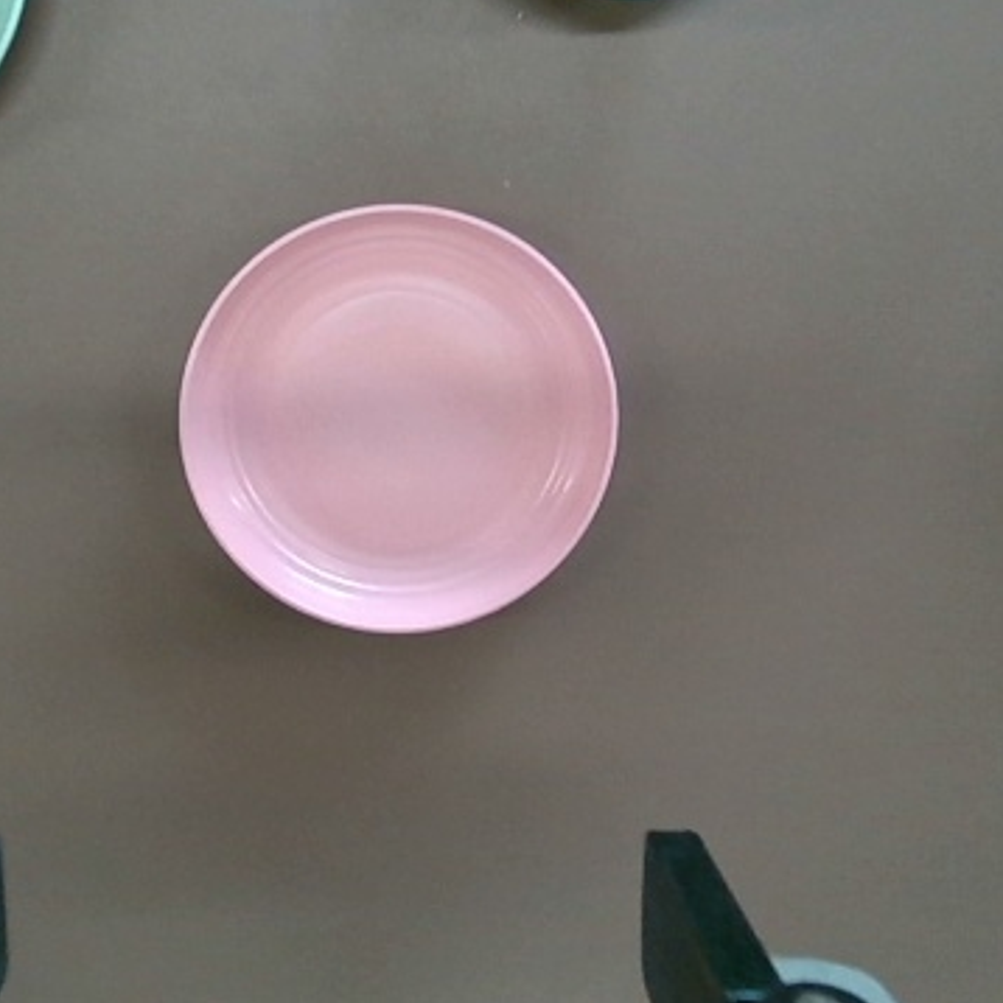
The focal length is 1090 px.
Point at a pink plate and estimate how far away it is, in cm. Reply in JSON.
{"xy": [402, 390], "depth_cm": 51.1}
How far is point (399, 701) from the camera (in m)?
0.549
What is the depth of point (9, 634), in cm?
53.6
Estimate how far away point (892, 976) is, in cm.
59.0
